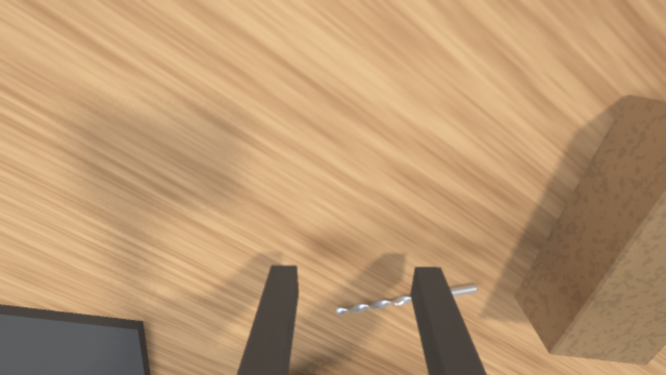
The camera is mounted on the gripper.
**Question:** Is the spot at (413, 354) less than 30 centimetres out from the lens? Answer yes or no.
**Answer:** yes

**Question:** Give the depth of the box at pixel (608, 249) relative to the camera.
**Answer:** 10.3 centimetres

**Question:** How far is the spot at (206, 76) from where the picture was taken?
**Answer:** 10.3 centimetres

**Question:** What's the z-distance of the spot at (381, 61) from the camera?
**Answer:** 10.1 centimetres

